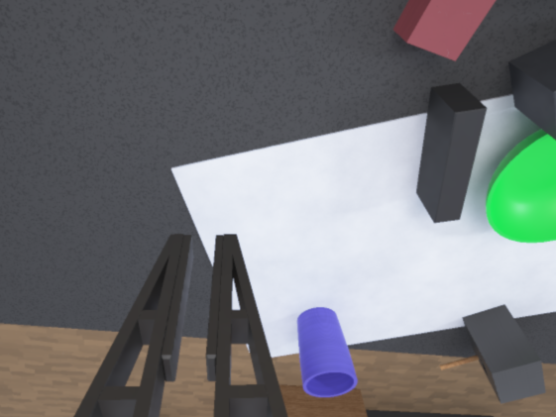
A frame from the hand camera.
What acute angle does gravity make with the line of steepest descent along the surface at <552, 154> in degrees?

90

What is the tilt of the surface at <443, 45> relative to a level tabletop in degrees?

0

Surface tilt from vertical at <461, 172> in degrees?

90

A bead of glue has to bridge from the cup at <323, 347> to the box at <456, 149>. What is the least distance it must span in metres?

0.164

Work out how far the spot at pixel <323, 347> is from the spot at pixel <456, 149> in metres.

0.230

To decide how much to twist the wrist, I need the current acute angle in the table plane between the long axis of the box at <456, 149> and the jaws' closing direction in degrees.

81

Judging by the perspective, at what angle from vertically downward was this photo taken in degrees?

41

